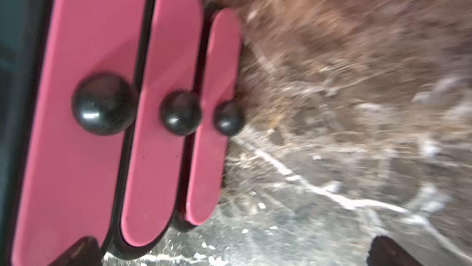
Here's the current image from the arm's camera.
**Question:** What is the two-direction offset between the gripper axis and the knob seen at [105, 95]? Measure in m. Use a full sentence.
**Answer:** The in-plane displacement from the gripper axis to the knob seen at [105, 95] amounts to 0.062 m left and 0.029 m up.

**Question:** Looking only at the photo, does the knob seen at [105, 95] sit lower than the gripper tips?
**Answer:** No.

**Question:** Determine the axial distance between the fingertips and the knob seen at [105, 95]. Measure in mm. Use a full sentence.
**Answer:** Along where the gripper points, the separation between its tips and the knob seen at [105, 95] is 54 mm.

